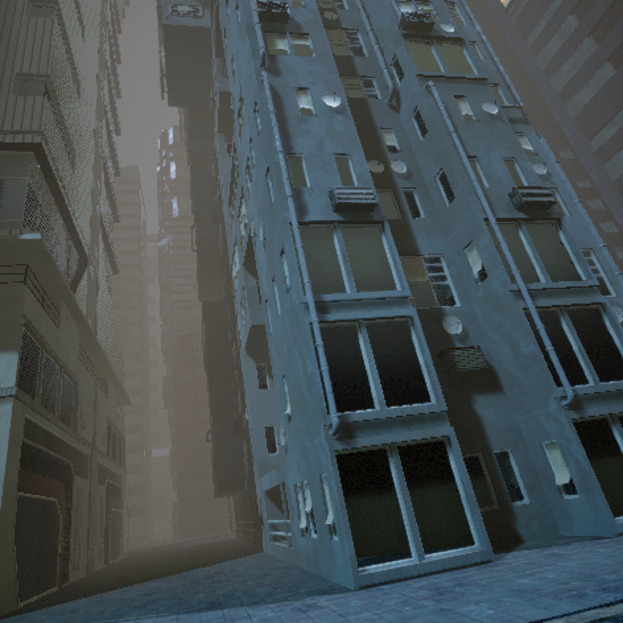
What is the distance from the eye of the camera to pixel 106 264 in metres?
34.5

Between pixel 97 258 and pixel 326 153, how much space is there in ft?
69.2

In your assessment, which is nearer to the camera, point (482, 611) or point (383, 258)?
point (482, 611)

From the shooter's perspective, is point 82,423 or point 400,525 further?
point 82,423

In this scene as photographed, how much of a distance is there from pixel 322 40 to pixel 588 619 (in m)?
17.4

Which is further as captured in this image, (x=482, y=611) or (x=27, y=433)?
(x=27, y=433)

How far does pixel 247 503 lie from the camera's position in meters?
25.3

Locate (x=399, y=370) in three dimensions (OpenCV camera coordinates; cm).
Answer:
(208, 143, 1052)

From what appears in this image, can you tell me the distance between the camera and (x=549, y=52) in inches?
1435

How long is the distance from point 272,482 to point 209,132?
2726 centimetres

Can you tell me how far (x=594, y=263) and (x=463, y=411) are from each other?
27.6ft

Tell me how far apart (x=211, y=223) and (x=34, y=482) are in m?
21.1

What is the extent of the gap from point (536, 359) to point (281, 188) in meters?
8.19

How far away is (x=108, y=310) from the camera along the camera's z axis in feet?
102

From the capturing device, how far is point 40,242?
48.9 feet

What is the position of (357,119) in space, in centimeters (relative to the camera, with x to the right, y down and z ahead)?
(166, -737, 1647)

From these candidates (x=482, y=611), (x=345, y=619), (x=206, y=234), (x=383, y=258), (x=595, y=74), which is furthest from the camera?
(x=595, y=74)

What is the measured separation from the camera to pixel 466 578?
774cm

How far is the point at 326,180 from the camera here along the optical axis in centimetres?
1260

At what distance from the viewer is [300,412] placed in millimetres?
11043

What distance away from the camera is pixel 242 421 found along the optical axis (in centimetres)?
2304

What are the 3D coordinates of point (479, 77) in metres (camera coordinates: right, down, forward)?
(6.25, -8.85, 16.68)

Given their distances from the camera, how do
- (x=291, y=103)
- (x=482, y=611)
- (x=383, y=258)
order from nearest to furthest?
(x=482, y=611) → (x=383, y=258) → (x=291, y=103)
